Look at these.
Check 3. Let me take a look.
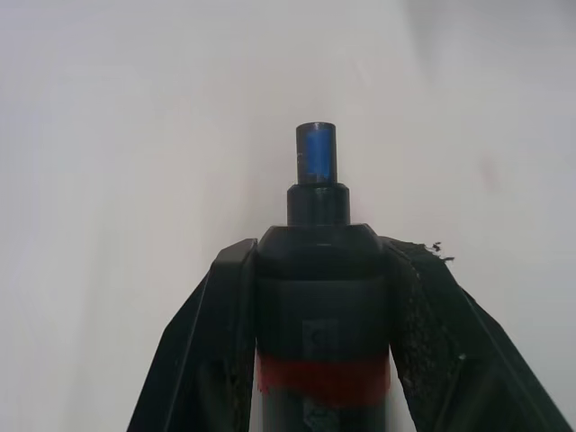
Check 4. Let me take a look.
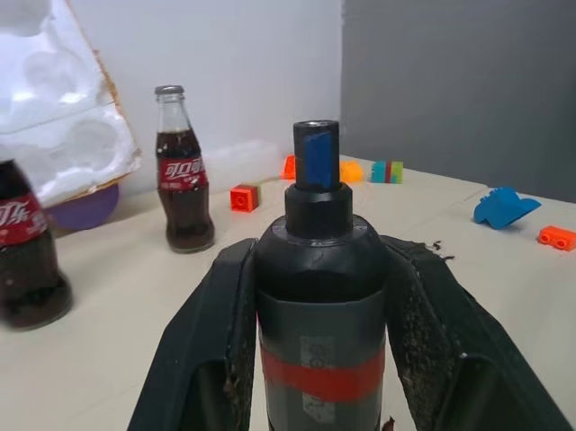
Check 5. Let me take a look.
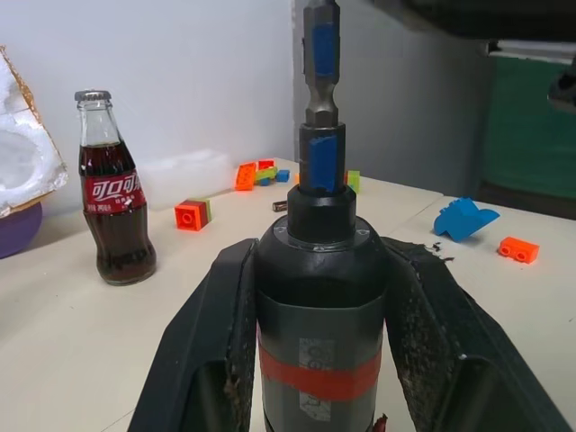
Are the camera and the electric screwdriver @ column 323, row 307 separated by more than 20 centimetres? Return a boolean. false
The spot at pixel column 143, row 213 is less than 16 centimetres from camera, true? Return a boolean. false
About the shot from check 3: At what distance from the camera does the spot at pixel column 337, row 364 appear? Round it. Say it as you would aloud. eight centimetres
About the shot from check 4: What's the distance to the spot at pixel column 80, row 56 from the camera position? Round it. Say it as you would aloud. forty-three centimetres
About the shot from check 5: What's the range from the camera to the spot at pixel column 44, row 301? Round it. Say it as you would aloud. thirty-three centimetres
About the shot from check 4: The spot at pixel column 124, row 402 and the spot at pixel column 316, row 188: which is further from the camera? the spot at pixel column 124, row 402
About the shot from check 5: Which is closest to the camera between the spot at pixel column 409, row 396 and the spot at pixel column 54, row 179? the spot at pixel column 409, row 396
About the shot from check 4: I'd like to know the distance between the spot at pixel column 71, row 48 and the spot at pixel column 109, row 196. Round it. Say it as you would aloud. nineteen centimetres
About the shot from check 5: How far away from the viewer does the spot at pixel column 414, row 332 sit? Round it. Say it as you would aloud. seven centimetres
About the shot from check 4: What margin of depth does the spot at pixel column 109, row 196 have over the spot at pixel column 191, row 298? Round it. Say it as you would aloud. forty-two centimetres
